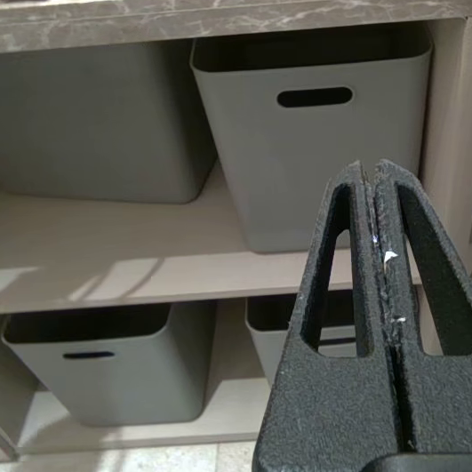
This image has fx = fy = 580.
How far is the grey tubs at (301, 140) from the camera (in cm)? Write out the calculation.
Real span ~ 23.5 cm
Edges: (216, 147), (424, 132)
Span in the image = sqrt((424 - 216)**2 + (147 - 132)**2) = 209 px
Distance = focal length * real span / span in the image = 580 * 23.5 / 209 = 65.2 cm
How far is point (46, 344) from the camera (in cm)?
83.4
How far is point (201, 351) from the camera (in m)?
1.033
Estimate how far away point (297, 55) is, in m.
0.659
